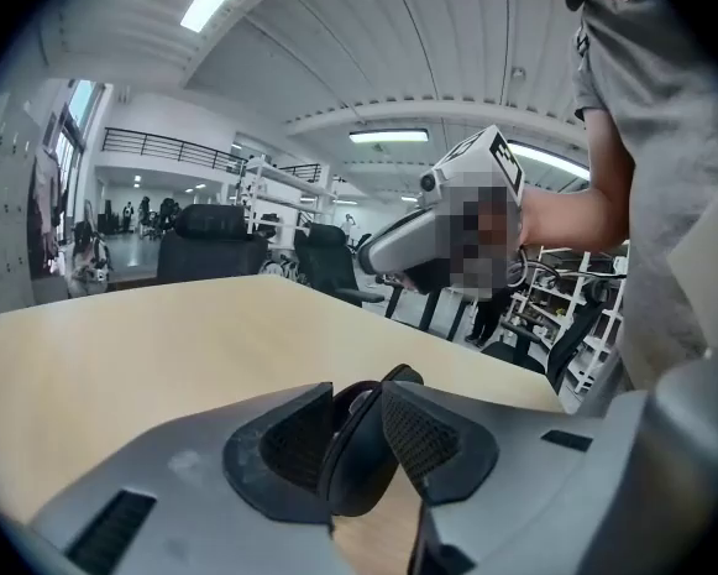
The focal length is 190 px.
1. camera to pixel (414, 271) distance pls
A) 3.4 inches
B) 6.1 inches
B
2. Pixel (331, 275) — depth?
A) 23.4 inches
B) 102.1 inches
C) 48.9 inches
C
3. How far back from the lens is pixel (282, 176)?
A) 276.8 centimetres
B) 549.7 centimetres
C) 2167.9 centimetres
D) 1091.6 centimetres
A
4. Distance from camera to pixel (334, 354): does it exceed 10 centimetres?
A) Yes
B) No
A
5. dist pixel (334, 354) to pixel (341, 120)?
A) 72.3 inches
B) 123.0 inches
B
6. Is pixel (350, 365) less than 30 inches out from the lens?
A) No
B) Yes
B
